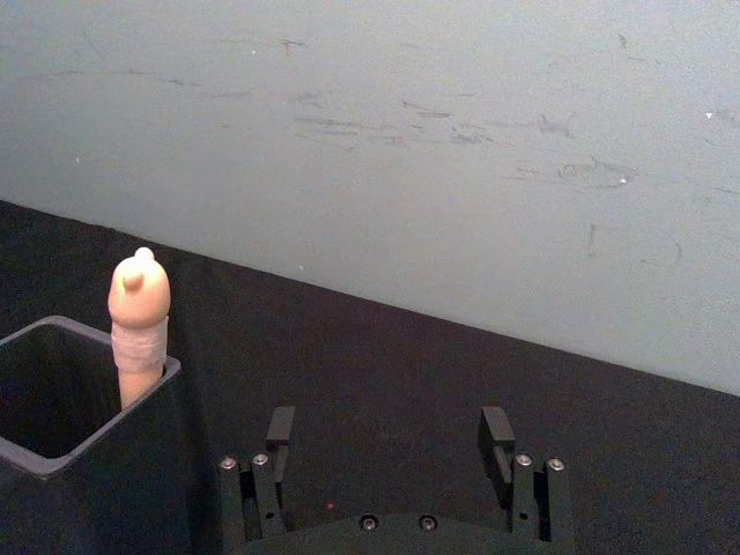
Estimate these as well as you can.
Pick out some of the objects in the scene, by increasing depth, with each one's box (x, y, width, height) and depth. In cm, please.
- black plastic bin: [0, 317, 191, 237], 12.4 cm
- beige wooden stick: [109, 247, 61, 162], 12.9 cm

